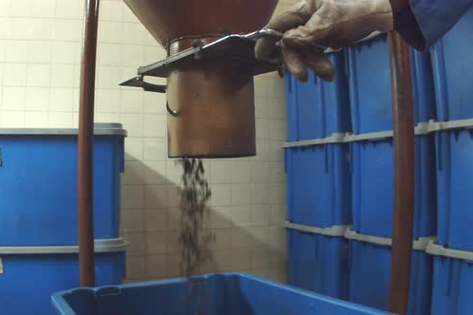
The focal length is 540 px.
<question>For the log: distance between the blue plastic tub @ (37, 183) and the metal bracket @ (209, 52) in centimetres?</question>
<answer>Straight line: 92 cm.</answer>
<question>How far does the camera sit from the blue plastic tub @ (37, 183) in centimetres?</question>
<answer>That's 185 cm.</answer>
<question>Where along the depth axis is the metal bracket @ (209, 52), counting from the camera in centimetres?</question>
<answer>121 cm from the camera.</answer>
